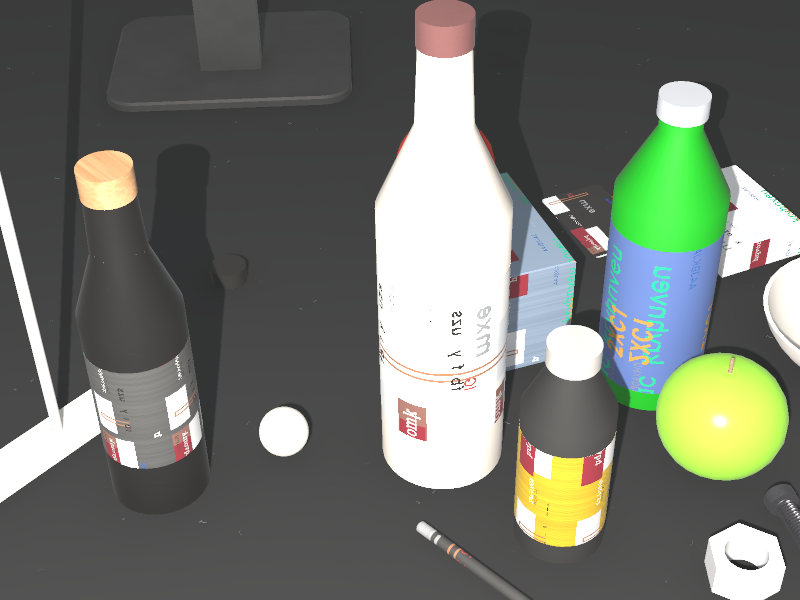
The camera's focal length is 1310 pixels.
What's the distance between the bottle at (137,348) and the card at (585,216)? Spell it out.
four hundred thirty-seven millimetres

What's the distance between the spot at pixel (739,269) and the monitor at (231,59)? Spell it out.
five hundred three millimetres

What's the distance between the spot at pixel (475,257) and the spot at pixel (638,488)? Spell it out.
two hundred four millimetres

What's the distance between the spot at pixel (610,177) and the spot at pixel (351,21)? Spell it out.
three hundred fifty-eight millimetres

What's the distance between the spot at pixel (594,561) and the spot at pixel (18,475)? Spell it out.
three hundred fifty-three millimetres

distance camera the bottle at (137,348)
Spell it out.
seven hundred twelve millimetres

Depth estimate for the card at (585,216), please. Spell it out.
one thousand twenty-eight millimetres

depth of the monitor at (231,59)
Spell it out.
one thousand one hundred ninety-four millimetres

